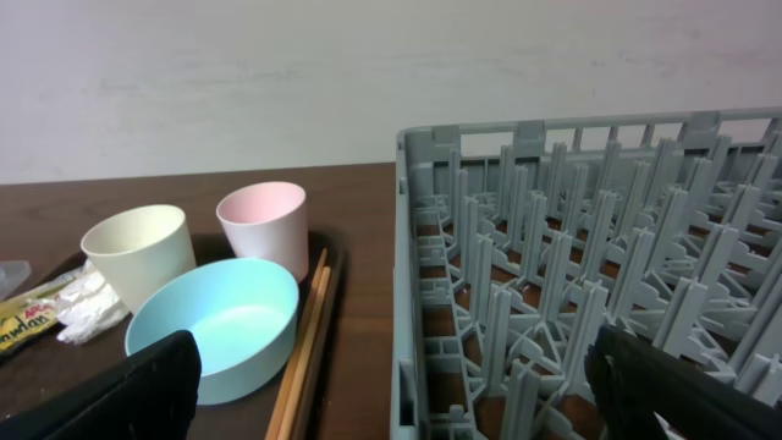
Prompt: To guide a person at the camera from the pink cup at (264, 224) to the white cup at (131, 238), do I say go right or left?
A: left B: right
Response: A

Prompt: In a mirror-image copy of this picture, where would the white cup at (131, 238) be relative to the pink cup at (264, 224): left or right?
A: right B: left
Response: A

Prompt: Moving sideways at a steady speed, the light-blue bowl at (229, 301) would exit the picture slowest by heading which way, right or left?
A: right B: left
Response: A

